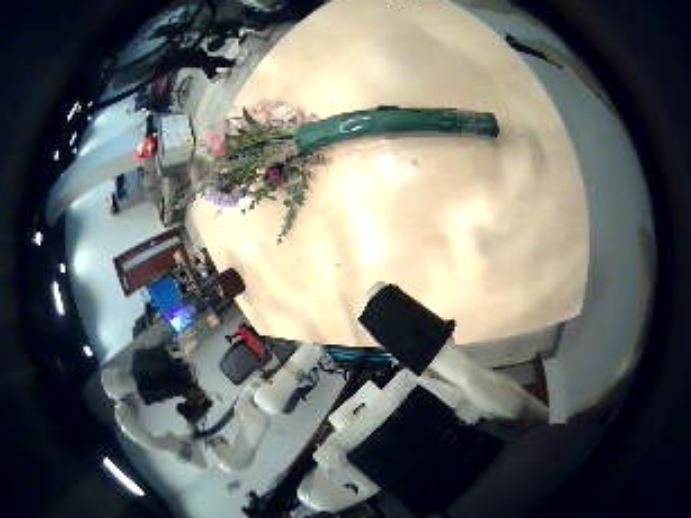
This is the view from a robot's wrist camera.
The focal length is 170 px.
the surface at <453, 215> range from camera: 21.0cm
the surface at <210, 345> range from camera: 199.4cm
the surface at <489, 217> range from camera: 18.5cm
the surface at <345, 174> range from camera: 25.9cm
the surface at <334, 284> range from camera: 37.7cm
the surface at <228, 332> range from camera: 228.1cm
